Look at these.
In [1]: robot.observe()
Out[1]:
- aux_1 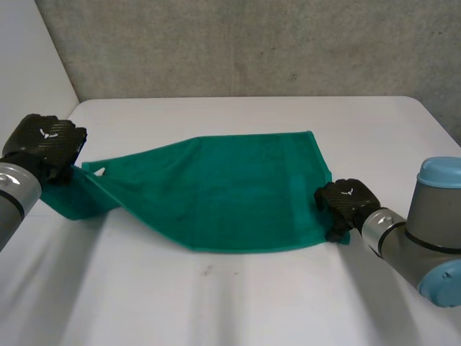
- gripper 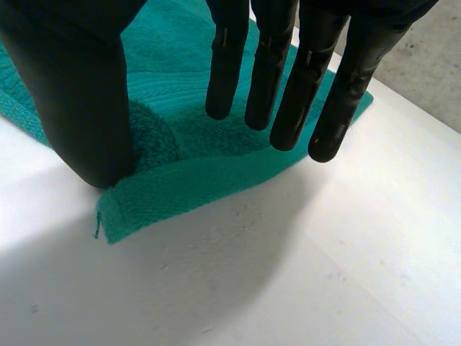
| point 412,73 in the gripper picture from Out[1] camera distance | 53.2 cm |
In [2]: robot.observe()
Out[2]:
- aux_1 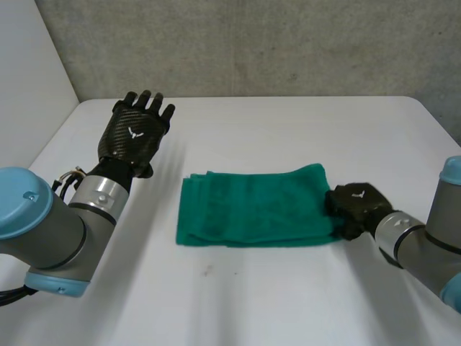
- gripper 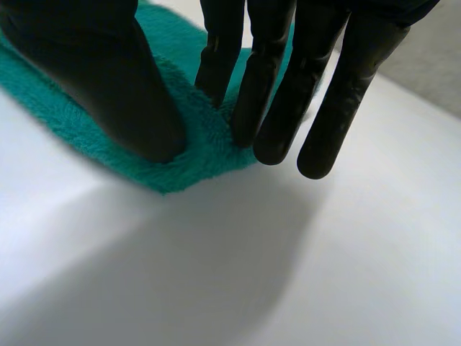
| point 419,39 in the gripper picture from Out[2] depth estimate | 52.2 cm |
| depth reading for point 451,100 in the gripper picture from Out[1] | 51.0 cm |
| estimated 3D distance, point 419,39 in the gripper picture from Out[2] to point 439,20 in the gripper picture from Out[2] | 3.7 cm |
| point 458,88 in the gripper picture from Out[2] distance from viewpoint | 51.4 cm |
